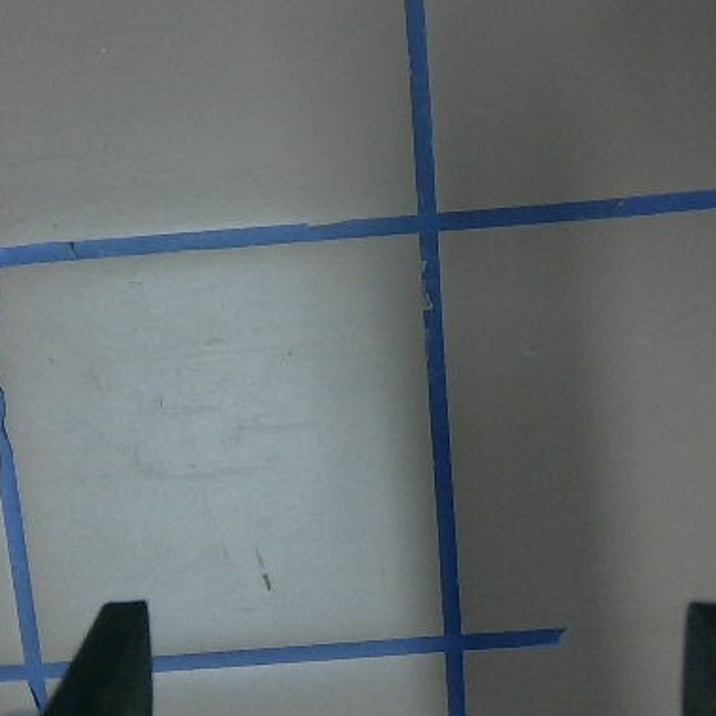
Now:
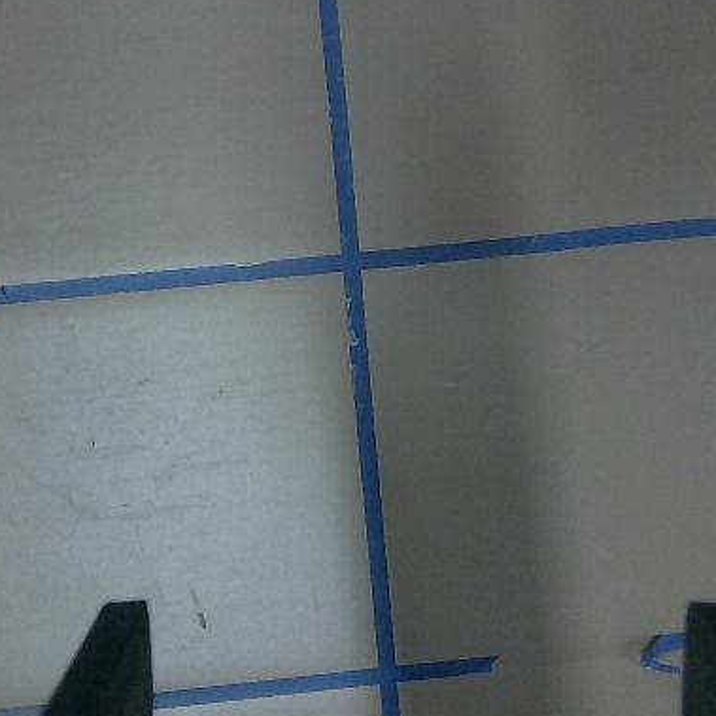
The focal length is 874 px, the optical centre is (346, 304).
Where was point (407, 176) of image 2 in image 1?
[488, 134]
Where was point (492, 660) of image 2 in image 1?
[558, 632]
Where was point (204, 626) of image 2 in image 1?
[269, 588]
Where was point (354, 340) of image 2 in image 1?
[428, 304]
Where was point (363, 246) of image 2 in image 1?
[440, 207]
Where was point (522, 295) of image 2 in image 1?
[605, 261]
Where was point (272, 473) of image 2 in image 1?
[341, 437]
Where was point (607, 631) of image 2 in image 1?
[680, 608]
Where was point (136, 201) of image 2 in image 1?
[207, 156]
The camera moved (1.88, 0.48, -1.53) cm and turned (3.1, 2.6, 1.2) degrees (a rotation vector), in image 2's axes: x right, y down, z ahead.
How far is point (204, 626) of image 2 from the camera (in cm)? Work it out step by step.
Match in image 1: (269, 588)
Lens distortion: small
With the camera's turn undone = (269, 588) rotated by (-3.1, -2.6, -1.2) degrees = (234, 645)
Disparity in x = 234 - 204 = 30 px
Pixels from centre = 234 - 346 = -112 px
Depth = (focal length × move right - pixels from centre × move ahead) / disparity = (874 × 1.88 - (-112) × (-1.53)) / 30 = (1643.12 - 171.36) / 30 = 1471.76 / 30 = 49.1 cm
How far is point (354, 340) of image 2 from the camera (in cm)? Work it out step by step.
Match in image 1: (428, 304)
Lens distortion: small
With the camera's turn undone = (428, 304) rotated by (-3.1, -2.6, -1.2) degrees = (389, 350)
Disparity in x = 389 - 354 = 35 px
Pixels from centre = 389 - 346 = 43 px
Depth = (focal length × move right - pixels from centre × move ahead) / disparity = (874 × 1.88 - 43 × (-1.53)) / 35 = (1643.12 - (-65.79)) / 35 = 1708.91 / 35 = 48.8 cm
